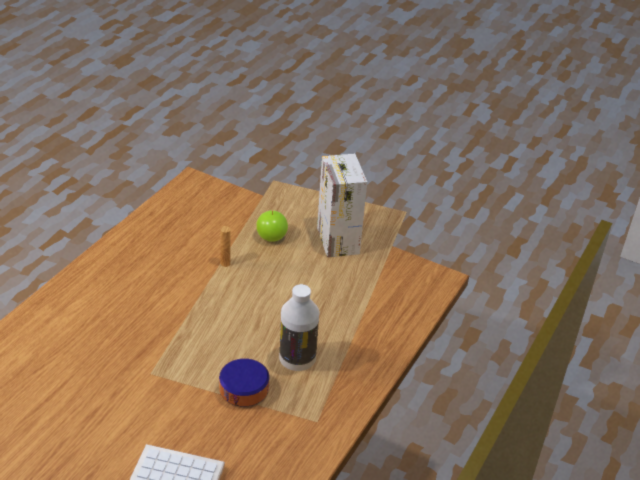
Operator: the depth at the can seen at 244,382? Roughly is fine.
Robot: 1.6 m
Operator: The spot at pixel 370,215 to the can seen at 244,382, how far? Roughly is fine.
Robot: 0.6 m
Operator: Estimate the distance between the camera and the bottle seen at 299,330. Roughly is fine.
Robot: 1.6 m
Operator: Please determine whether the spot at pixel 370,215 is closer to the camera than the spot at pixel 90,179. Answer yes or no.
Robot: Yes
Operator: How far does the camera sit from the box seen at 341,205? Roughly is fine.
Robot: 1.9 m
